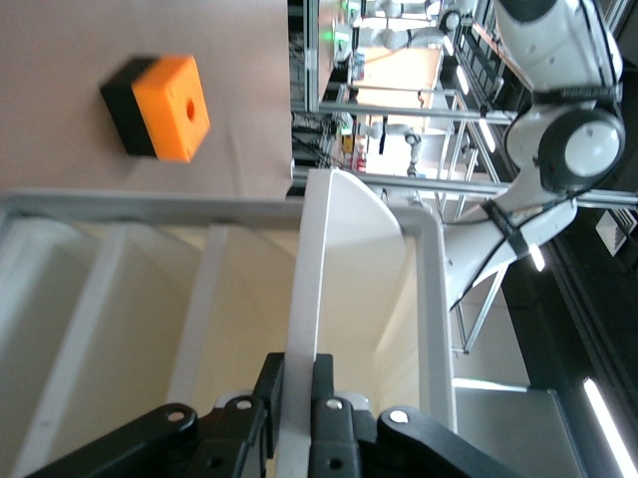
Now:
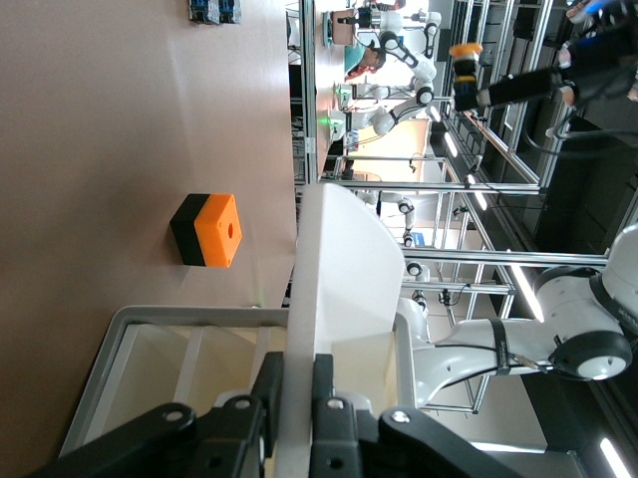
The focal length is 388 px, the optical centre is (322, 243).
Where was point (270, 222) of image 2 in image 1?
[258, 133]
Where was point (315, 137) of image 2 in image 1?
[317, 50]
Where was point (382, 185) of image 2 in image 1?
[387, 110]
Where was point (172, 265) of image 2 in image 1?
[109, 152]
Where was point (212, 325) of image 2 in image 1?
[142, 221]
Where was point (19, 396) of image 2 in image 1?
out of view
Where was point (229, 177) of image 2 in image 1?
[200, 55]
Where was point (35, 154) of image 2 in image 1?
out of view
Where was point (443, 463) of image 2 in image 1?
on the gripper
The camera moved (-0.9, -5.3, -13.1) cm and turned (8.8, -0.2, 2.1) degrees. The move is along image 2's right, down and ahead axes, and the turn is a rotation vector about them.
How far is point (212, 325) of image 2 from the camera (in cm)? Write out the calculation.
Match in image 1: (142, 221)
Lens distortion: small
Corrected for the turn = (142, 221) rotated by (-8.8, 0.2, -2.1) degrees = (143, 287)
Parallax in x = 143 - 212 = -69 px
Pixels from centre = 143 - 322 = -179 px
Depth = (focal length · move right - pixels from centre · move ahead) / parallax = (388 · (-0.9) - (-179) · (-13.1)) / (-69) = (-349.2 - 2344.9) / (-69) = -2694.1 / (-69) = 39.0 cm
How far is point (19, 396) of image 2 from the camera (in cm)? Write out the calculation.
Match in image 1: out of view, so can't triangulate
Depth ≈ 27.9 cm
